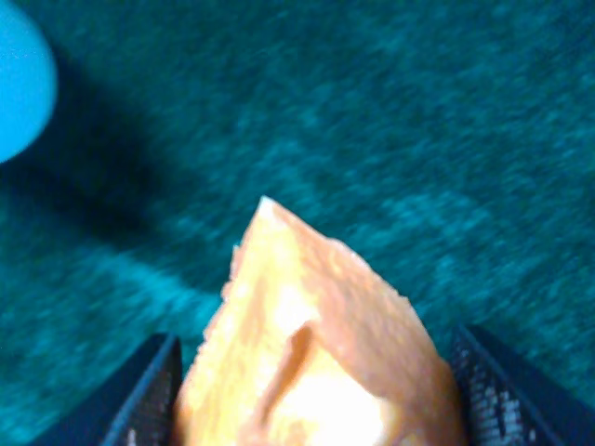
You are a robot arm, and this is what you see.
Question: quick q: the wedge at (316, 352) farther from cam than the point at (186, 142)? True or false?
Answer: False.

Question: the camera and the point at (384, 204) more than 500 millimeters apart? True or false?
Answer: False.

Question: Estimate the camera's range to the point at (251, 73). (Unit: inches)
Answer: 9.9 inches.

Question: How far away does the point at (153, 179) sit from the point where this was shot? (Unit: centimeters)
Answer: 25.1 centimeters.

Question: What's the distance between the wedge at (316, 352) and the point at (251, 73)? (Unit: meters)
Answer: 0.189 meters.

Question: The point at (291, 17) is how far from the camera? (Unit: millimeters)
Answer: 252 millimeters.

